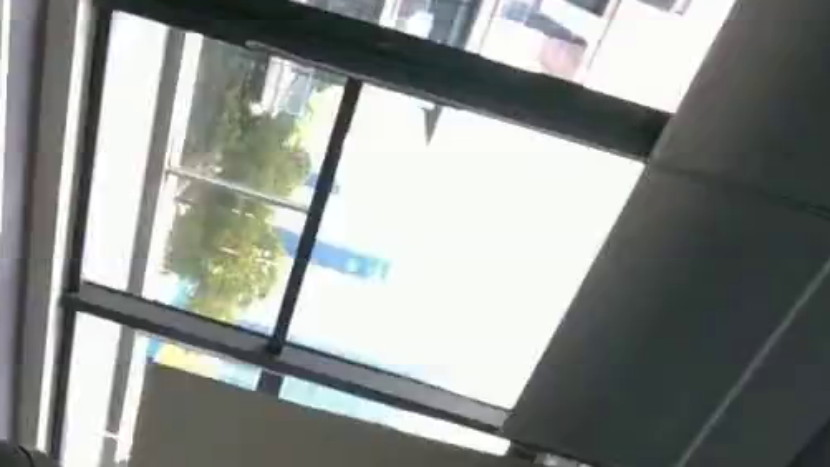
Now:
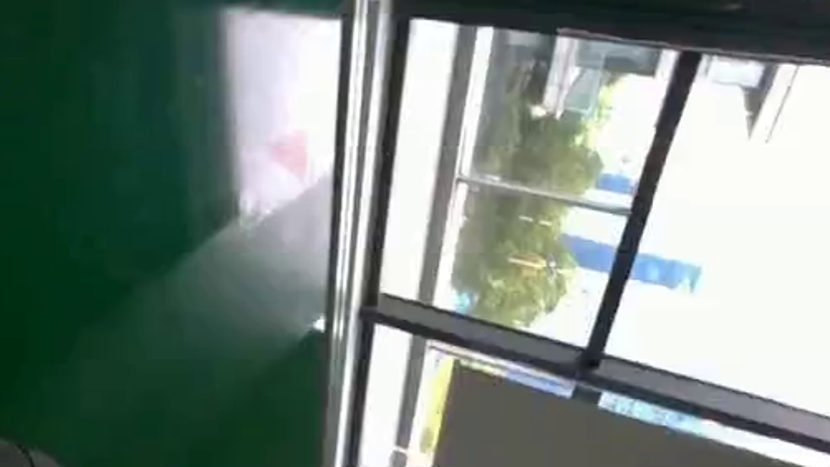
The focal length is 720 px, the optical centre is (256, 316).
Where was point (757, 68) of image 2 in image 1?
[414, 98]
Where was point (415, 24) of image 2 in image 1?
[117, 17]
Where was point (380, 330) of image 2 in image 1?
[81, 317]
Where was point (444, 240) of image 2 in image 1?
[154, 230]
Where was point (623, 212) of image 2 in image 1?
[305, 211]
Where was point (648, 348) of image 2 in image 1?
[322, 337]
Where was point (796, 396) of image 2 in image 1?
[431, 378]
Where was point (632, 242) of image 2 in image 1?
[309, 239]
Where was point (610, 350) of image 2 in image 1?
[290, 338]
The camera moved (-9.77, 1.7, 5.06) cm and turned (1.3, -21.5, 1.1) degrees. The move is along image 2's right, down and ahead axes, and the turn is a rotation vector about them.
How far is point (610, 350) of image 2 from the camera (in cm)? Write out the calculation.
In image 1: (290, 338)
Lens distortion: small
Without the rotation = (290, 338) rotated by (-1.3, 21.5, -1.1) degrees = (580, 354)
Parallax in x = 580 - 610 = -30 px
Pixels from centre = 580 - 256 = 324 px
Depth = (focal length * move right - pixels from centre * move ahead) / parallax = (720 * (-9.77) - 324 * 5.06) / (-30) = (-7034.4 - 1639.44) / (-30) = -8673.84 / (-30) = 289.1 cm
